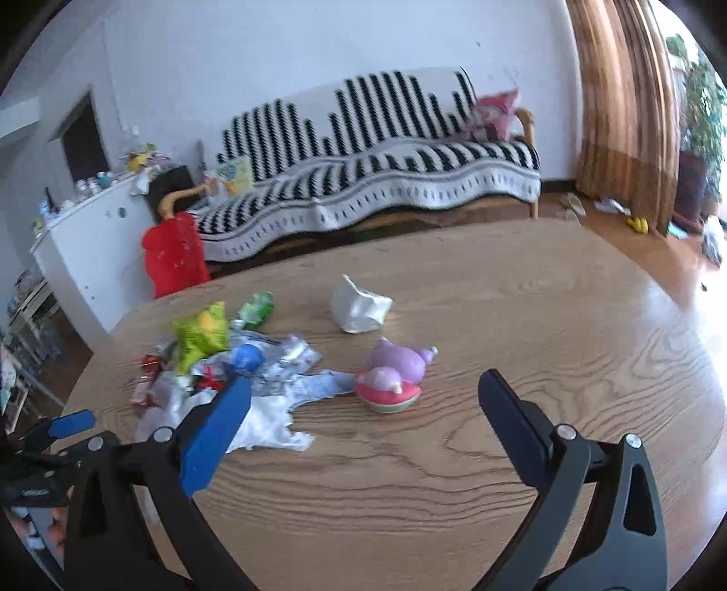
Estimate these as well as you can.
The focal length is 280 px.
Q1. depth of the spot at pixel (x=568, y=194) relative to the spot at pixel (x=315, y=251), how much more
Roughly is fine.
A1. It's 46 centimetres farther away.

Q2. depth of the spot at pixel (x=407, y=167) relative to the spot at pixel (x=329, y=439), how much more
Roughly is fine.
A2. It's 69 centimetres farther away.

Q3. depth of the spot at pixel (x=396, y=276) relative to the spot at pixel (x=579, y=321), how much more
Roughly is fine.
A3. It's 18 centimetres farther away.

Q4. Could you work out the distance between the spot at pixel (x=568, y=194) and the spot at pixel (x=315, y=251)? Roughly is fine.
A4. Roughly 179 centimetres in a straight line.

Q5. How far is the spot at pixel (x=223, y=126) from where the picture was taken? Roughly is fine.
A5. Approximately 128 centimetres.

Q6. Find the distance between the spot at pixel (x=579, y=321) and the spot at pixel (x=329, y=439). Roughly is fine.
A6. Just about 30 centimetres.

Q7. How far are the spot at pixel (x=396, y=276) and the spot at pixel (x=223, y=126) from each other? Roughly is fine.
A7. Close to 159 centimetres.

